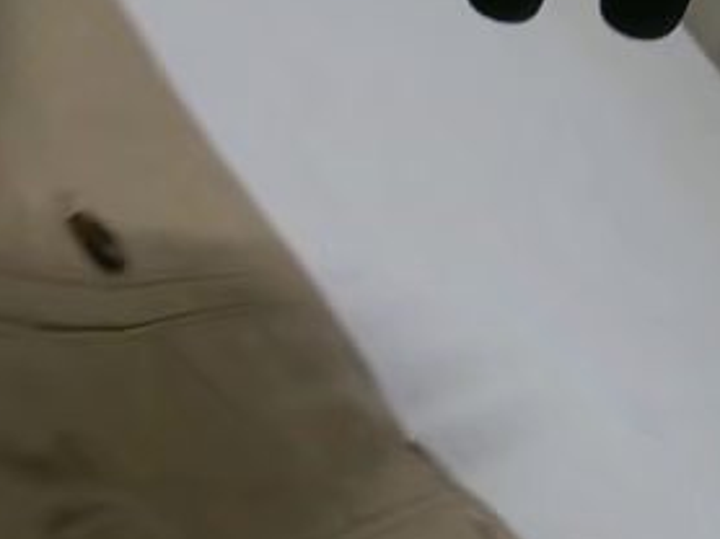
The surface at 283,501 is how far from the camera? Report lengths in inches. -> Roughly 9.8 in
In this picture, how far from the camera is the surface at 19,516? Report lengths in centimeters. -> Roughly 20.3 cm
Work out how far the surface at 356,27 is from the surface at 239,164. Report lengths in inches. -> Roughly 5.0 in
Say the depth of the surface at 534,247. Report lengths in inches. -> Roughly 16.2 in
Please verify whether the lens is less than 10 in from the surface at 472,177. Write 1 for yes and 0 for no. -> 0
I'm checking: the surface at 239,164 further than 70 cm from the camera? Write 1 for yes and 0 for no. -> 0
